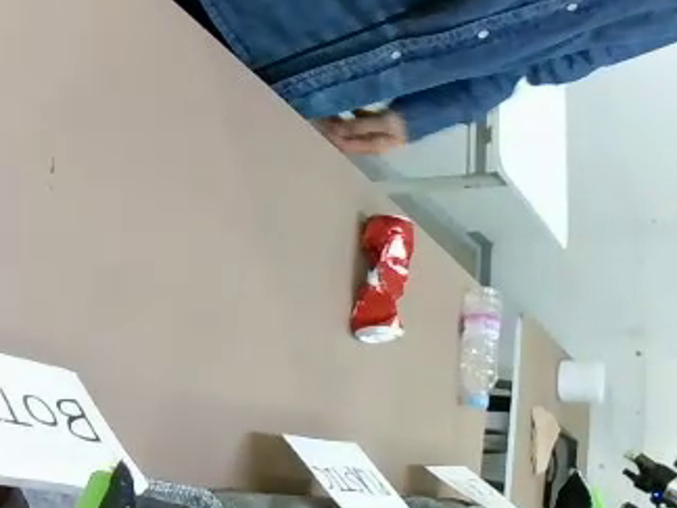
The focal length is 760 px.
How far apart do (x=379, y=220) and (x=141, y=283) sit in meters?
0.344

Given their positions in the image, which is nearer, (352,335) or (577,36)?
(577,36)

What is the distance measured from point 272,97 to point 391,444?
416 mm

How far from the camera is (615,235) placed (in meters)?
3.969

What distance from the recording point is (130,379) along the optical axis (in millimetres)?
497

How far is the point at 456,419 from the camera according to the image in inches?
40.75

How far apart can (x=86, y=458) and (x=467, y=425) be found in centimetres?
78.8

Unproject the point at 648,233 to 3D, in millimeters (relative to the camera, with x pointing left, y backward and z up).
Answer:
(-1676, -3868, 131)

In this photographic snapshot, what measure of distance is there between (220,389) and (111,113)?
0.229 meters

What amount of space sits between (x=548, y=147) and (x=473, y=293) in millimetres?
730

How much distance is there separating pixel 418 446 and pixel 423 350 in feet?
0.395

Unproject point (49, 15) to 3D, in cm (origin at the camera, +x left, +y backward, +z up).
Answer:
(18.4, -44.9, 15.6)

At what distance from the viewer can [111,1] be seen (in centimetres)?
49.8

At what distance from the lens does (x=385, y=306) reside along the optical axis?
76.9cm

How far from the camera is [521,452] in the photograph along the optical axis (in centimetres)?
199.1

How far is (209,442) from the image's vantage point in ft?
1.857

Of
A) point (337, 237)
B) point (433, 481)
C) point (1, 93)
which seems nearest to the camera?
point (1, 93)

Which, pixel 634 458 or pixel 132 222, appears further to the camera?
pixel 634 458

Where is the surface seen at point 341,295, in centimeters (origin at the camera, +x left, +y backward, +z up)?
(-0.3, -76.3, -4.2)

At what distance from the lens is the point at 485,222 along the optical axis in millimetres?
4129

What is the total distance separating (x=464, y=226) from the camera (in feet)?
13.262

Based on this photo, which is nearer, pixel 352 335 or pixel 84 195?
pixel 84 195

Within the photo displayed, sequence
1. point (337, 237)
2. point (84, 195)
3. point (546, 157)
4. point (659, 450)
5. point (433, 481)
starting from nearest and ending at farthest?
point (84, 195) < point (337, 237) < point (433, 481) < point (546, 157) < point (659, 450)
